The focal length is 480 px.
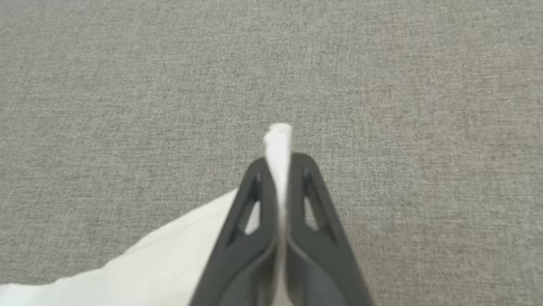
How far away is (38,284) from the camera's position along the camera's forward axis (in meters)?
0.177

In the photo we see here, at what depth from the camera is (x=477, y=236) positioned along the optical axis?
0.148 meters

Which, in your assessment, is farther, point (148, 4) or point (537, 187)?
point (148, 4)

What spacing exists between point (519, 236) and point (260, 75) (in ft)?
0.376

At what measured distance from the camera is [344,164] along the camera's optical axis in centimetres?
17.1

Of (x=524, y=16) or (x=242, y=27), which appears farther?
(x=242, y=27)

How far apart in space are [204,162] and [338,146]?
0.052 metres

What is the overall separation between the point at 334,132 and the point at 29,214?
0.127 m

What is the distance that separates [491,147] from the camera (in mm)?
162

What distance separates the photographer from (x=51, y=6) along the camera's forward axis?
0.901 ft

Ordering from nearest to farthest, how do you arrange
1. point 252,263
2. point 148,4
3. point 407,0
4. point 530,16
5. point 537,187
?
point 252,263
point 537,187
point 530,16
point 407,0
point 148,4

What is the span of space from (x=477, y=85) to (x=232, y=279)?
0.452ft

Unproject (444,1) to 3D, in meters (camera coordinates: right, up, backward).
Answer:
(0.075, 0.066, -0.202)

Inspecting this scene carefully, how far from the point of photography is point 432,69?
184mm

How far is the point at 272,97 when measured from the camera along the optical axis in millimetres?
195

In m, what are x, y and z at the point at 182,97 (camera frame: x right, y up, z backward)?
(-0.039, 0.024, -0.206)

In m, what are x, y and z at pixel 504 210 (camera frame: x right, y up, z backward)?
(0.074, -0.018, -0.150)

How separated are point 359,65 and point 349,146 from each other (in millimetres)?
39

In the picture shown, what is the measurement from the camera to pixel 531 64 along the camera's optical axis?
0.572 ft

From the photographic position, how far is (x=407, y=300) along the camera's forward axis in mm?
145

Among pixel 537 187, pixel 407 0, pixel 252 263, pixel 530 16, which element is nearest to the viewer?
pixel 252 263

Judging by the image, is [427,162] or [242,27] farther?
[242,27]

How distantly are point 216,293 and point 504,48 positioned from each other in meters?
0.159
